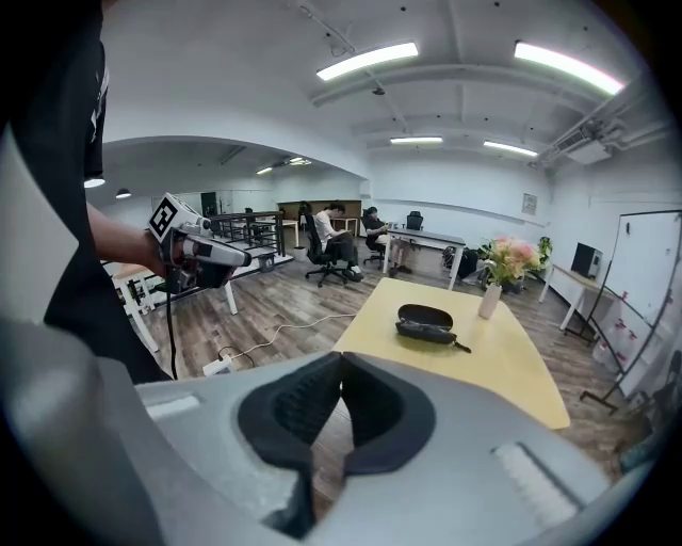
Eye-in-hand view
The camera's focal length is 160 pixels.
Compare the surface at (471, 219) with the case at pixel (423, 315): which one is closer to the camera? case at pixel (423, 315)
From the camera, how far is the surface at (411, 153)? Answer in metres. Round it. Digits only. 4.3
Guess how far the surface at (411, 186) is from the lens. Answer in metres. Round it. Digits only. 4.7
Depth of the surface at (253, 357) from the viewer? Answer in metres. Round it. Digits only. 1.1
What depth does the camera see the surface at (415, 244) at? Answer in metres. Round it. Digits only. 5.2
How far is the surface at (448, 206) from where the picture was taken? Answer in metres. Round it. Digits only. 4.3
